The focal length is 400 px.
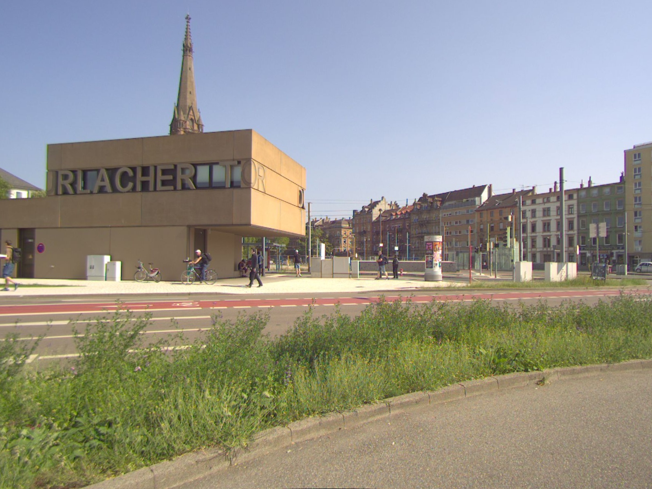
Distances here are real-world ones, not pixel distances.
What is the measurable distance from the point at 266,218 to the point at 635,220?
8324 cm

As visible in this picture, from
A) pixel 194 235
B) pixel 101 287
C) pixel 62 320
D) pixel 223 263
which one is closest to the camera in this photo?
pixel 62 320

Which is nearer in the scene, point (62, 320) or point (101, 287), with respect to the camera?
point (62, 320)

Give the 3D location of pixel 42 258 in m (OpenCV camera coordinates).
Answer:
(-16.34, 0.77, 23.41)

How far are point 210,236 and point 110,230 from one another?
208 inches

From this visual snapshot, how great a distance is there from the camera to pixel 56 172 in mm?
23352

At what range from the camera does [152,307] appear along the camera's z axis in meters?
10.7

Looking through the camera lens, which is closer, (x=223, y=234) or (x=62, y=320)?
(x=62, y=320)

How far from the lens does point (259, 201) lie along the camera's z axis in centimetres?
2154

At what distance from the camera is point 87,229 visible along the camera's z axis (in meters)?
22.7

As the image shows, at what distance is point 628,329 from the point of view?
17.5 ft

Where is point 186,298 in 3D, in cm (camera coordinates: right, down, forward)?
(-446, 164, 1286)

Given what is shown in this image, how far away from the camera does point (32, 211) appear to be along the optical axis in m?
23.6

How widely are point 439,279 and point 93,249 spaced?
19.9 m

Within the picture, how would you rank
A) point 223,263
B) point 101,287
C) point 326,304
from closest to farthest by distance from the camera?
point 326,304
point 101,287
point 223,263

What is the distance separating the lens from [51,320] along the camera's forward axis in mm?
8454

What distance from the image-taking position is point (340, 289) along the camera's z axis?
1759 cm

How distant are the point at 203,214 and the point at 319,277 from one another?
334 inches

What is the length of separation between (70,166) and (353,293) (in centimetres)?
1830

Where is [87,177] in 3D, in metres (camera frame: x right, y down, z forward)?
(-15.21, -4.09, 25.93)

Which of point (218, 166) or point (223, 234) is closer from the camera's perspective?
point (218, 166)

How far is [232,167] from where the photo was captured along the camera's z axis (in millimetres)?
20769

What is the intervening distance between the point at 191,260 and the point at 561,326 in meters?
17.1
